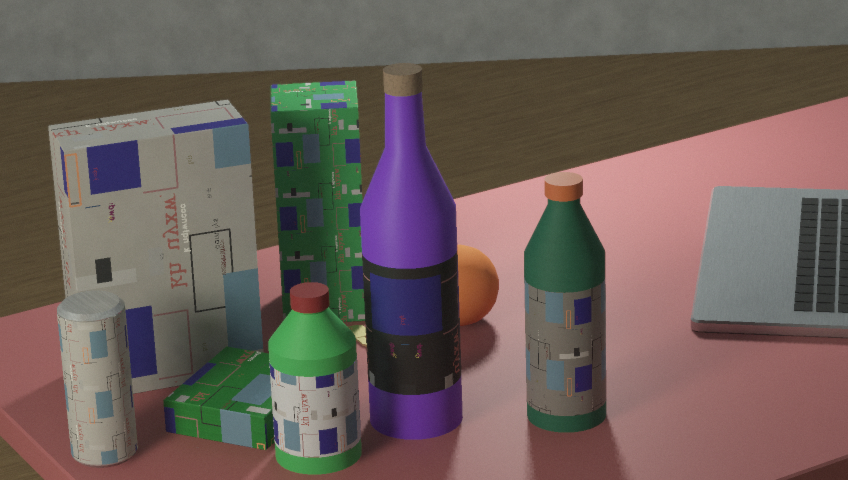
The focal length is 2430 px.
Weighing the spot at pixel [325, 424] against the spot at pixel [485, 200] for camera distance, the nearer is the spot at pixel [325, 424].
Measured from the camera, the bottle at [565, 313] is 1.9 meters away.
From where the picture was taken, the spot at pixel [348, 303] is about 2.2 meters away.
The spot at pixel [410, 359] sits 1.9 meters from the camera.
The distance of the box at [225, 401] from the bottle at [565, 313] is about 0.3 meters.
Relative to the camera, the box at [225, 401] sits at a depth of 2.0 meters.
